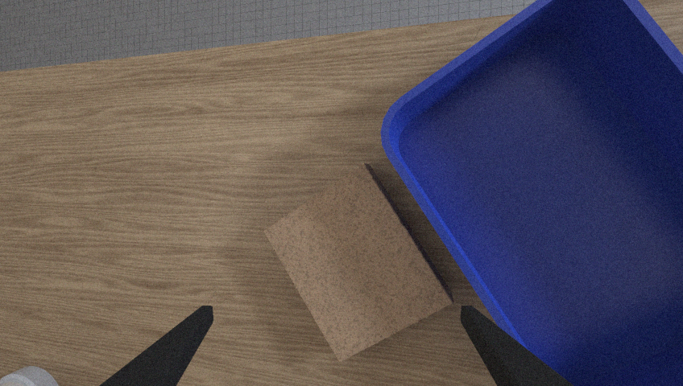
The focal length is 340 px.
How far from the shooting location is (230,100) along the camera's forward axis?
319 millimetres

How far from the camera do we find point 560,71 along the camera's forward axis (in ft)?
0.806

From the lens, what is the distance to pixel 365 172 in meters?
0.260

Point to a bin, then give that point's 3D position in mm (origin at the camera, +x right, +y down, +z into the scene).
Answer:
[560,184], at (159, -6, 247)

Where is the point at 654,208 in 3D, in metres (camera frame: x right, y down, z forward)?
(0.213, 0.011, 0.233)

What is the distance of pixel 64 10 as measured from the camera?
3.877 feet

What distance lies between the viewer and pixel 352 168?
0.291m

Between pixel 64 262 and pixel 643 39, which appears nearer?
pixel 643 39

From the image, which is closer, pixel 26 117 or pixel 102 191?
pixel 102 191

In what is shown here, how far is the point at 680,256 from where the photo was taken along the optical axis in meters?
0.230

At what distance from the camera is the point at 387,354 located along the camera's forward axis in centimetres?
28.7

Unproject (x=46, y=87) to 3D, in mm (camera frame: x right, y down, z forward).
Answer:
(-327, -117, 379)

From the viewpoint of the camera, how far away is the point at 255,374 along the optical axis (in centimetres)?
32.0

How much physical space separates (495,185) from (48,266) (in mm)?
472

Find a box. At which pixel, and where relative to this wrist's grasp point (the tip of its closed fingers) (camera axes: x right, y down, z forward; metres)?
[358, 264], offset (0.014, 0.006, 0.123)

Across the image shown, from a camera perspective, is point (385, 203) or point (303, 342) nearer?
point (385, 203)

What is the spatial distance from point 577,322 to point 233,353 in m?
0.290

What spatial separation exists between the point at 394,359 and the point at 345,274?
0.088 meters

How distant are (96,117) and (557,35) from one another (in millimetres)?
432
